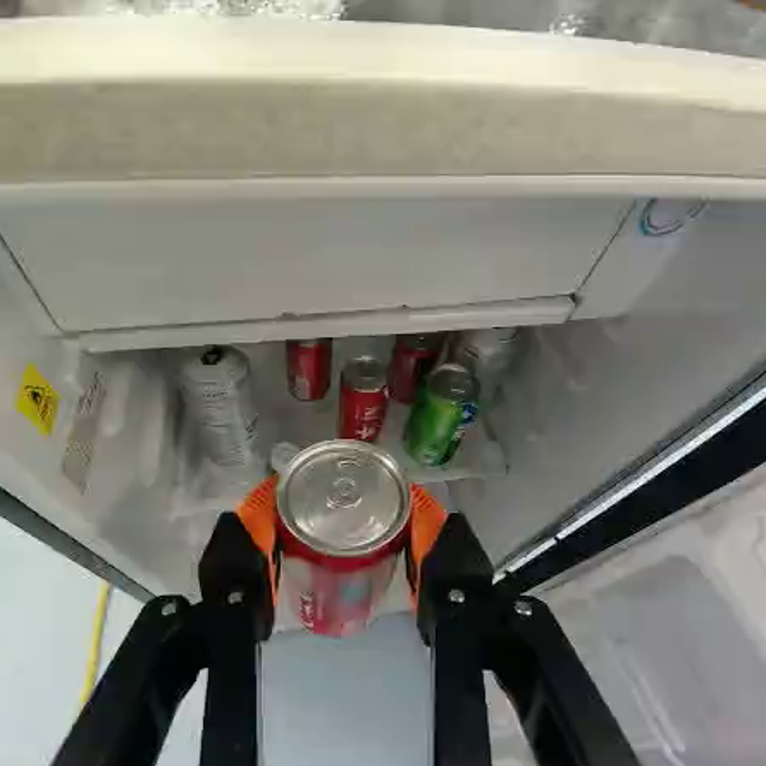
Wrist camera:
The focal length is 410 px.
Which way would a fan aimed from the red soda can @ <417, 352> at the white can @ <214, 377> push the air, left or right as seen by the camera?
A: left
B: right
A

If the robot grabbed the green can @ <443, 412> when it meant to grab the white can @ <214, 377>, did it err to the right or left?
A: right
B: left
A

